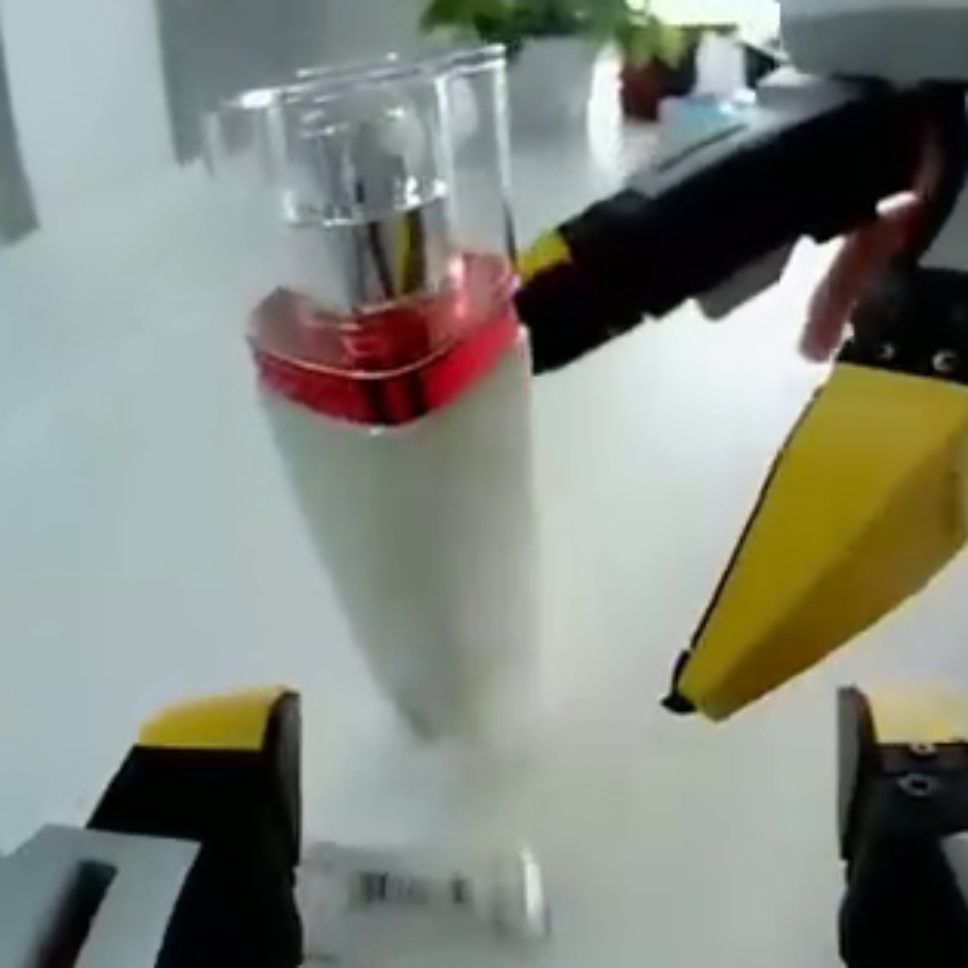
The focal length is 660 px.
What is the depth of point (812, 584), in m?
0.076
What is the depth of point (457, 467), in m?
0.099
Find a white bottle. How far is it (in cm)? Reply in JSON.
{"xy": [383, 337], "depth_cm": 8.9}
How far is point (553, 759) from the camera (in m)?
0.162
